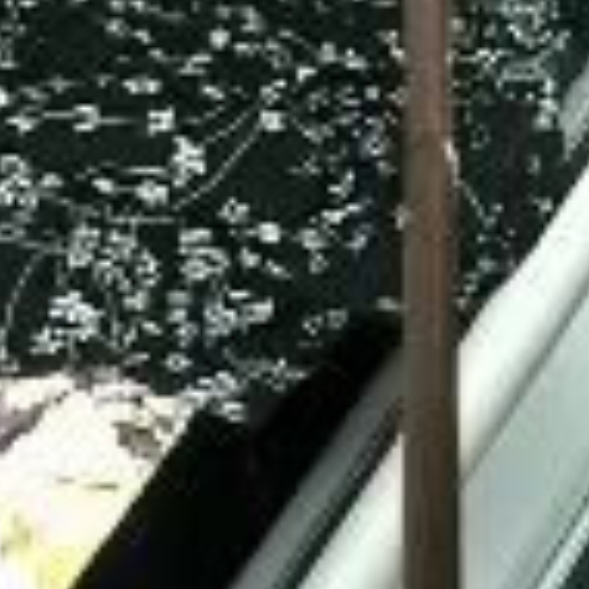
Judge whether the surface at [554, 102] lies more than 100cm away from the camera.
no
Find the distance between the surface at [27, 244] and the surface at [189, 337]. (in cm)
approx. 5.4cm
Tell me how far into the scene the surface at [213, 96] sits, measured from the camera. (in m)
approx. 0.461m
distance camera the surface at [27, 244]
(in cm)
approx. 44.0cm
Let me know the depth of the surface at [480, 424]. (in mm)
approx. 425mm
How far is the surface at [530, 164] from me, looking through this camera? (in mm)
approx. 457mm
